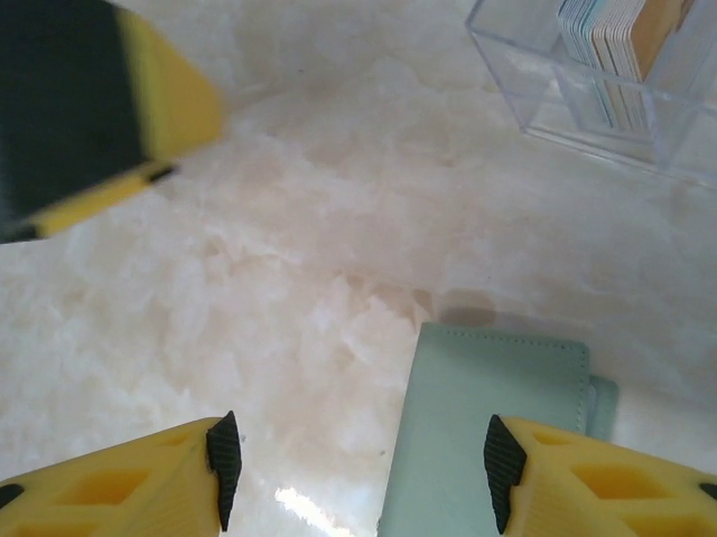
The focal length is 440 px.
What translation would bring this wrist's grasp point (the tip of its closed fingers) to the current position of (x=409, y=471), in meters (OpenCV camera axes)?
(0.021, 0.050, 0.096)

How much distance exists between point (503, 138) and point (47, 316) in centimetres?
31.8

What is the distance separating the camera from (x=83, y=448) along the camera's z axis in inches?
10.58

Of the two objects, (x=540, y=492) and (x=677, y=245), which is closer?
(x=540, y=492)

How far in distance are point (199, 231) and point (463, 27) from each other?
0.191 metres

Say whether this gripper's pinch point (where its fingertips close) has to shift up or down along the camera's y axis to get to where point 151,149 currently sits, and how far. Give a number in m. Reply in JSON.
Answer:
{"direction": "up", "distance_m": 0.065}

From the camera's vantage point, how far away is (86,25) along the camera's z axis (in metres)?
0.096

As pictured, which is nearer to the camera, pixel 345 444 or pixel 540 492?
pixel 540 492

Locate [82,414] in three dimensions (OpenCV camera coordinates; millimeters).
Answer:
(-174, 89, 274)

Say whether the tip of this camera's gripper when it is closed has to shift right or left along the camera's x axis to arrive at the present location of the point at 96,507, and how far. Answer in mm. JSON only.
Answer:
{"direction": "left", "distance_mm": 36}

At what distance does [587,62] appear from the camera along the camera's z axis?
0.151m

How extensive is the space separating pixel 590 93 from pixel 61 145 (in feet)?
0.697

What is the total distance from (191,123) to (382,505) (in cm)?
17.7

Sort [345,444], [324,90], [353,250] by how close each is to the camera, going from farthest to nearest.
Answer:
[324,90]
[353,250]
[345,444]

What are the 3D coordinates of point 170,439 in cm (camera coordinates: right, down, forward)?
(-3.4, 3.0, 7.9)

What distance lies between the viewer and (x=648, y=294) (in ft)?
0.592

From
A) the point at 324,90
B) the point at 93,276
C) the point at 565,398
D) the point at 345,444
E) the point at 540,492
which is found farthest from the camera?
the point at 93,276

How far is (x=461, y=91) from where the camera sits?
0.752ft

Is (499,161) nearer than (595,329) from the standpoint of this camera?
No

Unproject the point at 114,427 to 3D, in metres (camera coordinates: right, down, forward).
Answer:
(-0.147, 0.093, 0.263)

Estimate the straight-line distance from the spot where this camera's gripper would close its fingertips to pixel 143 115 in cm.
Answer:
9.0

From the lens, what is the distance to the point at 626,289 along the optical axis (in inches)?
7.23

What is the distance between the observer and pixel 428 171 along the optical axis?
22.7cm

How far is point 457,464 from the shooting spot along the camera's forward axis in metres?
0.181

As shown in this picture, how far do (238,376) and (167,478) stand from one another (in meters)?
0.182

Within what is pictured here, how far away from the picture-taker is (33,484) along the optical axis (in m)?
0.064

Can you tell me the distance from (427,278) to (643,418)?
0.346 feet
